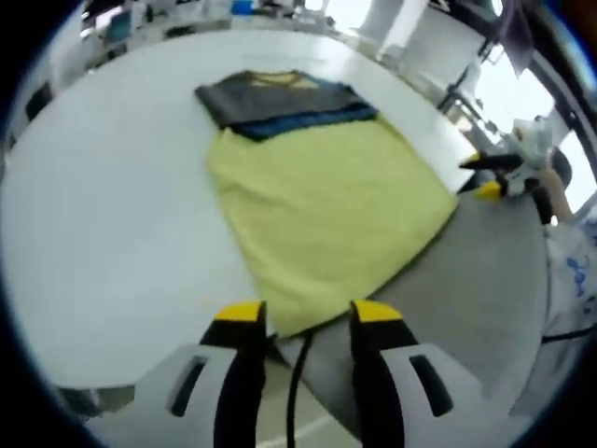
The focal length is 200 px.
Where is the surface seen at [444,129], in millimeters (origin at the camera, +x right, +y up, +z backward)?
(480, 311, -512)

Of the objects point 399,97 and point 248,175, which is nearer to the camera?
point 248,175

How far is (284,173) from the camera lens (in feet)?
0.714

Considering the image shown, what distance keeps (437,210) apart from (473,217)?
4.27 inches

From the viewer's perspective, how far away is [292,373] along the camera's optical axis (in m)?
0.127

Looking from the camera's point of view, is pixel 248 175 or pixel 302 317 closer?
pixel 302 317

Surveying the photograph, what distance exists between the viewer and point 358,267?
187mm

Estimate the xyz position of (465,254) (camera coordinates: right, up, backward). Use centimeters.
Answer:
(26.6, -5.8, -24.7)

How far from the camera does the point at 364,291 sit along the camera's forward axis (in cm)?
17.5

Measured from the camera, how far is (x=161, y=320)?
0.380ft

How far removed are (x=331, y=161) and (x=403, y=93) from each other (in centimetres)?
58.7

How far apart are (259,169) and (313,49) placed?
0.721 metres

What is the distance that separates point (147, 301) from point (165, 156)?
166 millimetres

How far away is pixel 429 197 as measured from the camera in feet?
0.913

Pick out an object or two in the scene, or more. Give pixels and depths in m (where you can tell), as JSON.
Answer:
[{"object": "yellow collar", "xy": [279, 77], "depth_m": 0.341}, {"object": "pale yellow rectangular cloth template", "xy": [326, 210], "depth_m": 0.209}, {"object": "white round worktop", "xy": [103, 187]}]

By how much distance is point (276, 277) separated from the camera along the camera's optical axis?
0.529 feet

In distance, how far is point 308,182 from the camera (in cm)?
22.0

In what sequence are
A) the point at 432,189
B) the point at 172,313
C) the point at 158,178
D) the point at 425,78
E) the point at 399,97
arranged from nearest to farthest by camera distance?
the point at 172,313 < the point at 158,178 < the point at 432,189 < the point at 399,97 < the point at 425,78
